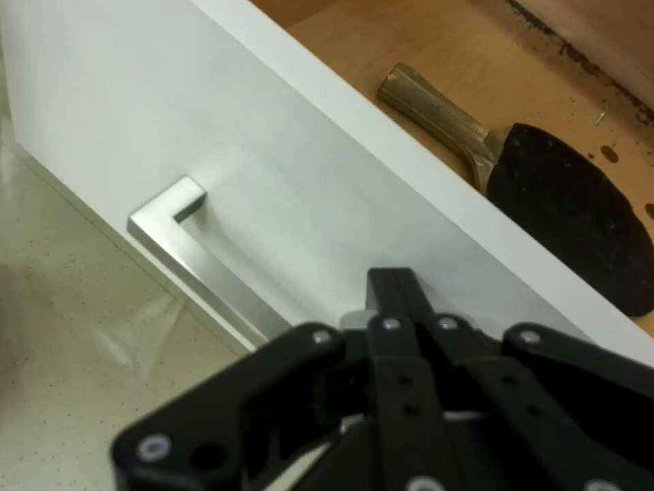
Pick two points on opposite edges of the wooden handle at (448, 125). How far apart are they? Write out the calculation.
Physical span ≈ 10.1 cm
Edges: (390, 72), (492, 166)
Span in pixels = √((492 − 390)² + (166 − 72)²) = 139 px
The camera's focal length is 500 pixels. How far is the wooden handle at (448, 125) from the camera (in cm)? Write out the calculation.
Depth = focal length × physical span ÷ span in pixels = 500 × 10.1 ÷ 139 = 36.3 cm
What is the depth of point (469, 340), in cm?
12.0
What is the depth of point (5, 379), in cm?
81.5
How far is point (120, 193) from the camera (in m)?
0.25
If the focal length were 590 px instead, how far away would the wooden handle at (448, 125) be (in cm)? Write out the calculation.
Depth = focal length × physical span ÷ span in pixels = 590 × 10.1 ÷ 139 = 42.9 cm
